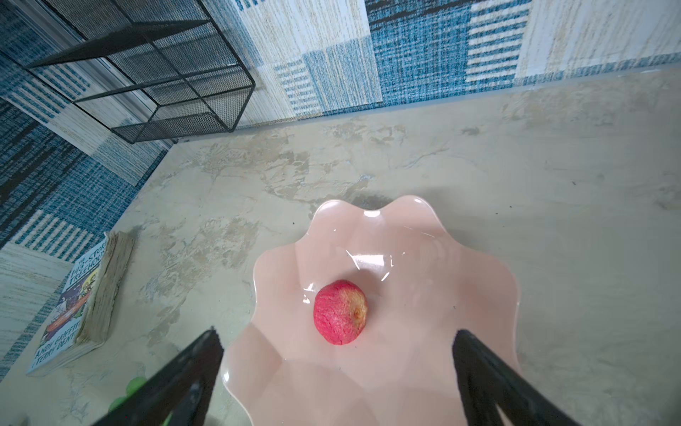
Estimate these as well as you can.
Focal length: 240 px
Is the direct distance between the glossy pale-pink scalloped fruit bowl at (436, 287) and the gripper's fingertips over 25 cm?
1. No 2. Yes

1.

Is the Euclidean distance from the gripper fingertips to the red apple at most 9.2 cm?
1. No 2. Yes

1.

